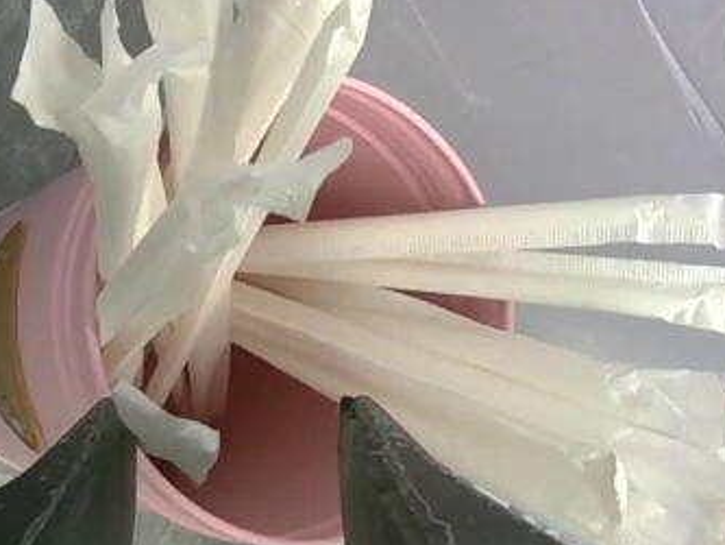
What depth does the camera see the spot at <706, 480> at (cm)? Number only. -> 17.8
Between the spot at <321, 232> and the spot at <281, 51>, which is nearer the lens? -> spot at <281, 51>
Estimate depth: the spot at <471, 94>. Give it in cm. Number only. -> 37.9
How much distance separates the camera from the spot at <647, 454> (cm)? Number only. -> 18.3
